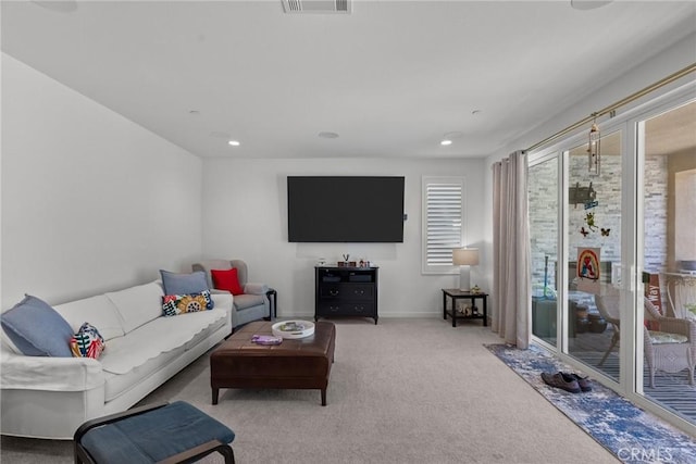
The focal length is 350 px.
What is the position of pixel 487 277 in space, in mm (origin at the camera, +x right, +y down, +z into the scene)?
(2235, 730, 5605)

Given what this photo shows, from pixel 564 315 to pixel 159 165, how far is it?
5.10 meters

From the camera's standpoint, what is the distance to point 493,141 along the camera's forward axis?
473 centimetres

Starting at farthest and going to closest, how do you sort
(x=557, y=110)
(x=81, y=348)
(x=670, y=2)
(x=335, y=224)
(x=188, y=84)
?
1. (x=335, y=224)
2. (x=557, y=110)
3. (x=188, y=84)
4. (x=81, y=348)
5. (x=670, y=2)

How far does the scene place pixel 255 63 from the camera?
2.55m

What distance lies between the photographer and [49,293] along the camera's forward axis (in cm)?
286

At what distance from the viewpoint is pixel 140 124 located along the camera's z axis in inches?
157

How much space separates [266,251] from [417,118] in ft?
10.8

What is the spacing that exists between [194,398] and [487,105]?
3.76 meters

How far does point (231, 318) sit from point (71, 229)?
2.07m

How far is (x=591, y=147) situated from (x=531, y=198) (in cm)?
137

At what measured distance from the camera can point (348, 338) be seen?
459 cm

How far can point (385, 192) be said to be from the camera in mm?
5637

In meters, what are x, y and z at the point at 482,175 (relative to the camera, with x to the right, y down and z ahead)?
(2.24, -0.94, 5.84)

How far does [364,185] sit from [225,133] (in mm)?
2254

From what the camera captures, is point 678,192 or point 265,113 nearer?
point 678,192

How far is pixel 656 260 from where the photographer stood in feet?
8.61

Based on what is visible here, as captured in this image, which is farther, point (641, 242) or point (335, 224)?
point (335, 224)

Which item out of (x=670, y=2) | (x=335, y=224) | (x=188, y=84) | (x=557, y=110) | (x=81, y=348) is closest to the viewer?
(x=670, y=2)

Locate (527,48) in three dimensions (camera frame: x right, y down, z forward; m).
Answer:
(1.20, -1.22, 2.34)

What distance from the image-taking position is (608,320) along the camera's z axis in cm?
313

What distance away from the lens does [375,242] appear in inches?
226

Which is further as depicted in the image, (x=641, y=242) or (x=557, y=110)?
(x=557, y=110)
